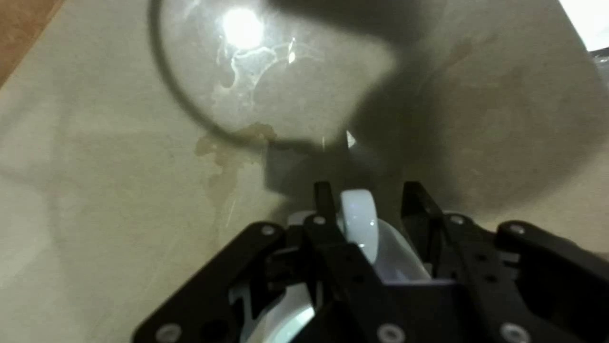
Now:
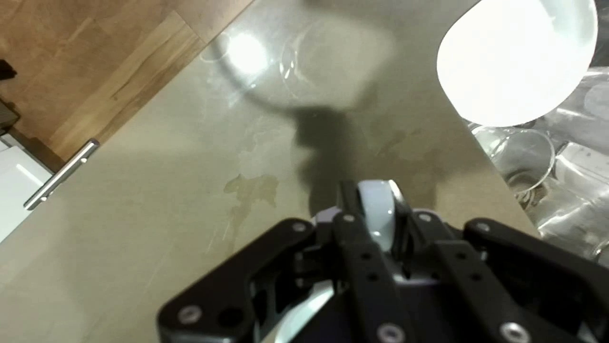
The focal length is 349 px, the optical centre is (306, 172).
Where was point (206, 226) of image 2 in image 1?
[175, 207]
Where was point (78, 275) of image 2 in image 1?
[11, 282]
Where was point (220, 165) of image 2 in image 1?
[184, 112]
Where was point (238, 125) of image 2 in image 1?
[205, 44]
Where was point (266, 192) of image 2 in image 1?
[258, 151]
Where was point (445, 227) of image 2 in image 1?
on the gripper
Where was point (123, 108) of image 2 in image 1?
hidden
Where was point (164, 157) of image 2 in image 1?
[99, 104]
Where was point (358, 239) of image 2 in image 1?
on the gripper
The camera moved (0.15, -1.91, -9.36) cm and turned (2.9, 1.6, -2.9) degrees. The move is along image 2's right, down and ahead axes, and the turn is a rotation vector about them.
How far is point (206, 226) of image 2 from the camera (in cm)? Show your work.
Match in image 1: (175, 207)
Lens distortion: small
With the camera's turn undone = (175, 207) rotated by (-2.9, -1.6, 2.9) degrees = (161, 218)
Disparity in x = 161 - 206 = -45 px
Pixels from centre = 161 - 306 = -145 px
Depth = (focal length * move right - pixels from centre * move ahead) / disparity = (349 * 0.15 - (-145) * (-9.36)) / (-45) = (52.35 - 1357.2) / (-45) = -1304.85 / (-45) = 29.0 cm
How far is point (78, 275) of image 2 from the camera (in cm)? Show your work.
Match in image 1: (11, 282)
Lens distortion: small
With the camera's turn undone = (11, 282) rotated by (-2.9, -1.6, 2.9) degrees = (-17, 289)
Disparity in x = -17 - 78 = -95 px
Pixels from centre = -17 - 306 = -323 px
Depth = (focal length * move right - pixels from centre * move ahead) / disparity = (349 * 0.15 - (-323) * (-9.36)) / (-95) = (52.35 - 3023.28) / (-95) = -2970.93 / (-95) = 31.3 cm
